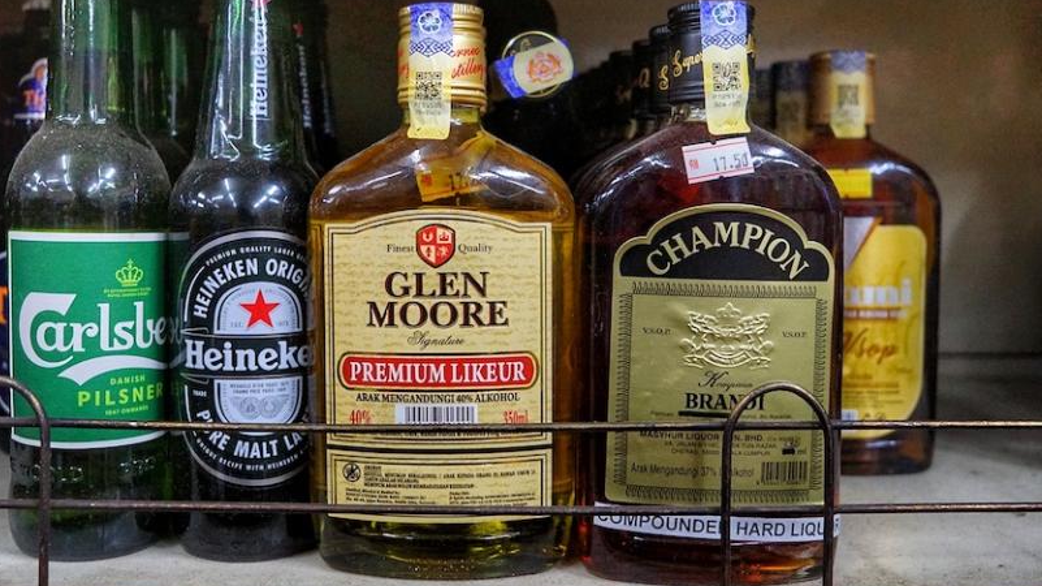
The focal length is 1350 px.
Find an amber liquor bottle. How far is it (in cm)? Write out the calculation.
Location: (708, 324)
Edges: (700, 582), (720, 0)
Span in pixels = √((720 − 700)² + (582 − 0)²) = 582 px
True span ≈ 20.8 cm
Distance = focal length × true span ÷ span in pixels = 1350 × 20.8 ÷ 582 = 48.2 cm
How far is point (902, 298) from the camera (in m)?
0.607
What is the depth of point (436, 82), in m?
0.491
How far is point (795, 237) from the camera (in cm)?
48.2
